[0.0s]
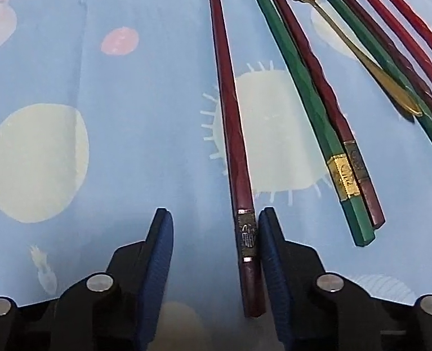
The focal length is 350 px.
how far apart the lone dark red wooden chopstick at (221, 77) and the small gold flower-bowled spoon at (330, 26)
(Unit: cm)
About 7.9 cm apart.
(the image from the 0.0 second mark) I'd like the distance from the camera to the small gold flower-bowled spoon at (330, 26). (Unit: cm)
About 17.9 cm.
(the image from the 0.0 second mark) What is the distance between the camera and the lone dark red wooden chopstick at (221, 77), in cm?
I'd say 15.5 cm.
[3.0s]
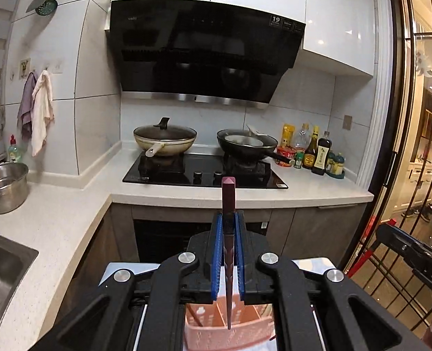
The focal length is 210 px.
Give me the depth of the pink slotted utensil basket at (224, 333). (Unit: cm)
Depth: 27.4 cm.
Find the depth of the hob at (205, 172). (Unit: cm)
Its depth is about 104.1 cm.
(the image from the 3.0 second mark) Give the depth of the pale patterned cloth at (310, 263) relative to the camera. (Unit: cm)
It's roughly 57.0 cm from the lens.
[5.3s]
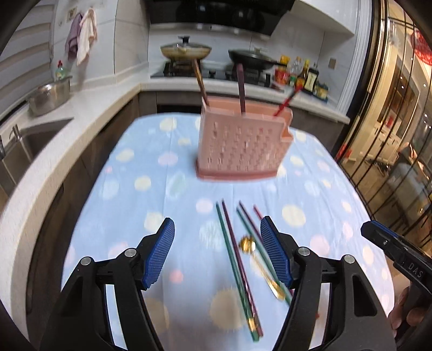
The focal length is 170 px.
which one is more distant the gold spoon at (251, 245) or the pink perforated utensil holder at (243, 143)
The pink perforated utensil holder is more distant.
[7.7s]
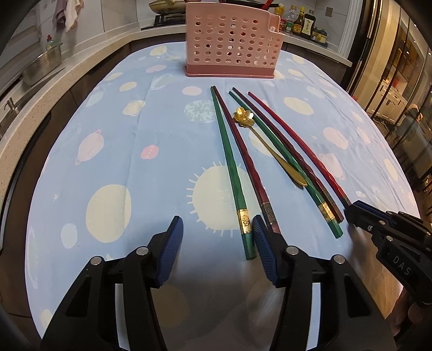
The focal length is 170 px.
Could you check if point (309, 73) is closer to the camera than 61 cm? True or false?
True.
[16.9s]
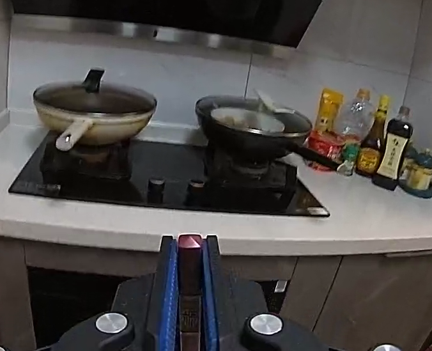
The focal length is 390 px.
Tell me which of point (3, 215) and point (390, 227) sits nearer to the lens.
The nearer one is point (3, 215).
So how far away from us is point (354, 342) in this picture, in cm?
Depth: 104.7 cm.
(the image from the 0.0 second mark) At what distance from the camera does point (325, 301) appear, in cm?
It's 7.5 cm away.
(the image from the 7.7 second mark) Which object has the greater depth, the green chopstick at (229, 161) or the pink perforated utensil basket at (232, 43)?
I'd go with the pink perforated utensil basket.
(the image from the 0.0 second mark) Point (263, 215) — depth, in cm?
11.8 cm, roughly.
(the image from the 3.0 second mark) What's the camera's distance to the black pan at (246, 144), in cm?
Roughly 104.9 cm.
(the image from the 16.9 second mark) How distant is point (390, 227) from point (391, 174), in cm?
Best guess: 29.6 cm.
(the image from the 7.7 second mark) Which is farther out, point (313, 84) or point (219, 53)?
Point (313, 84) is further away.
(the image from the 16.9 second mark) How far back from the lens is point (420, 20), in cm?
Maybe 129.2 cm.
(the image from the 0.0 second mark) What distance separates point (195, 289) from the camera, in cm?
Roughly 12.1 cm.
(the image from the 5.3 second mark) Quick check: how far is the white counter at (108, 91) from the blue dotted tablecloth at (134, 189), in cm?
About 56.0 cm, straight-line.
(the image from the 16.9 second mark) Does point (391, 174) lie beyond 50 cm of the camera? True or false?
True.
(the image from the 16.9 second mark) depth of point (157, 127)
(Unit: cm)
I'd say 127.0 cm.
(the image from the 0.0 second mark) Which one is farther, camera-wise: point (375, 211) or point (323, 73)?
Looks like point (323, 73).
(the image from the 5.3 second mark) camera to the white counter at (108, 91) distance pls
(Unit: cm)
Estimated at 53.5 cm.
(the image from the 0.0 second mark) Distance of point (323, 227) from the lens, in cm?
Somewhere near 13.4 cm.
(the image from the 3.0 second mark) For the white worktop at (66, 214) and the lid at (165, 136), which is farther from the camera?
Farther: the lid
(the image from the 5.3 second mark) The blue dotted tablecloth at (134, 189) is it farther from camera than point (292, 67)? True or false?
False.
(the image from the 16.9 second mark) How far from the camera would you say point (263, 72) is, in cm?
Around 127.4 cm.
